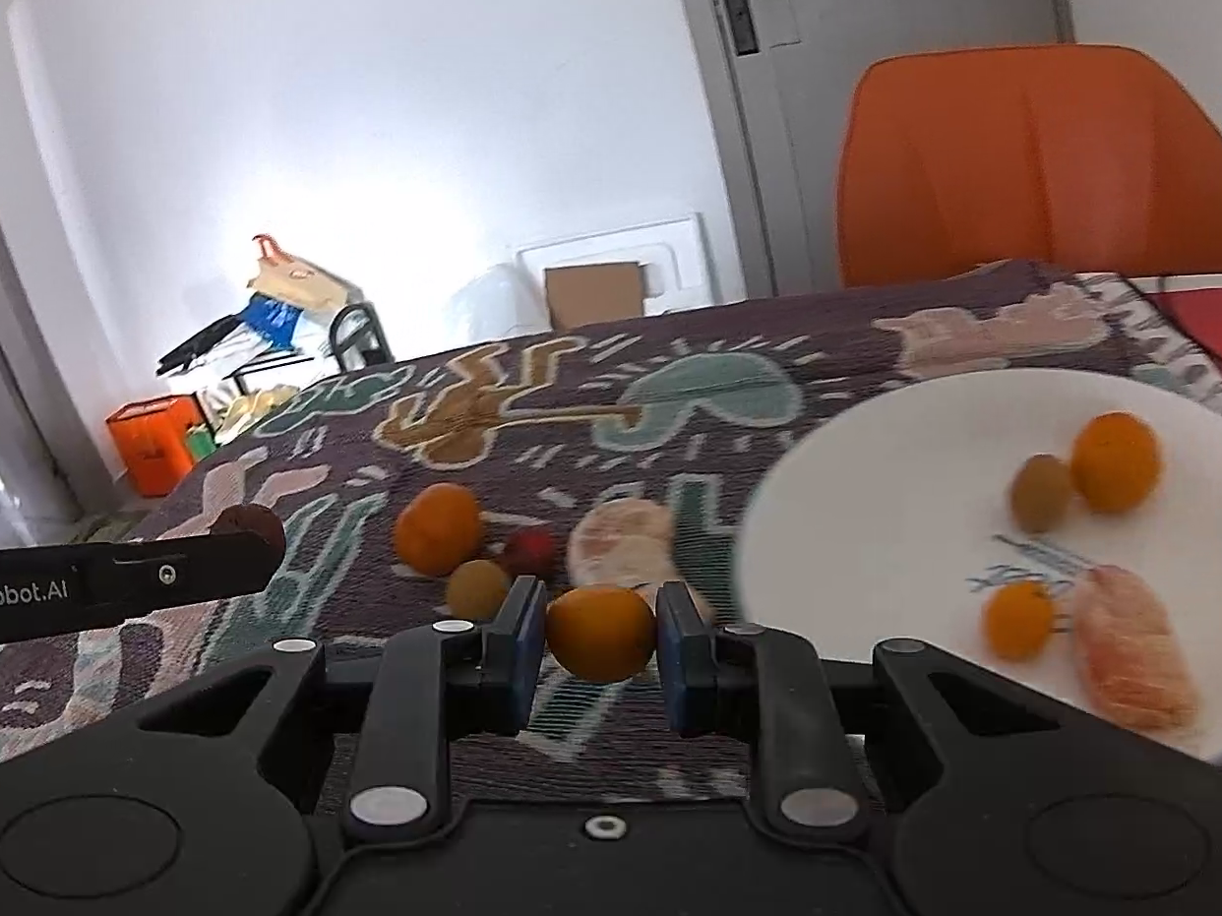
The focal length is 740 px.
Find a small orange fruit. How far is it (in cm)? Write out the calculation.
Location: (599, 630)
Edges: (600, 587), (600, 684)
Size in the image = 684 - 587 = 97 px
Actual size ≈ 1.6 cm
Depth = focal length · actual size / size in the image = 740 · 1.6 / 97 = 12.2 cm
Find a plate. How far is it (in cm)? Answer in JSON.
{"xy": [900, 458], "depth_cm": 27.5}
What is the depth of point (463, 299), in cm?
170.4
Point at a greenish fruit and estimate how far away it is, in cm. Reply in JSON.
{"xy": [1040, 492], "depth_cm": 23.2}
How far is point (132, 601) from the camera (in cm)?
12.4
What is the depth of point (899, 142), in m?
0.647
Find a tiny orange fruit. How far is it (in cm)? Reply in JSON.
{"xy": [1017, 620], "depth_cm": 19.2}
